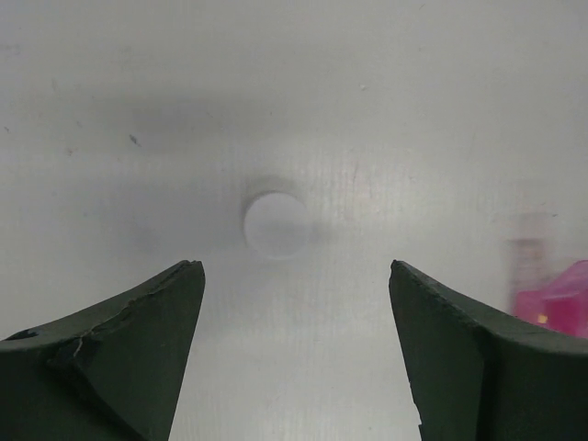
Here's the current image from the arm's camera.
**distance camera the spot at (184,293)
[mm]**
126 millimeters

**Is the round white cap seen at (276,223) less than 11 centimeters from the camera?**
No

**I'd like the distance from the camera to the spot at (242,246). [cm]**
21.5 centimeters

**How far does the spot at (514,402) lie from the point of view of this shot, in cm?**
6.3 centimeters

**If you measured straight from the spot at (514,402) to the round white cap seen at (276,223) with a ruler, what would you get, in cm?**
15.6 centimeters

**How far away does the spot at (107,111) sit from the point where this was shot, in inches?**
7.7 inches

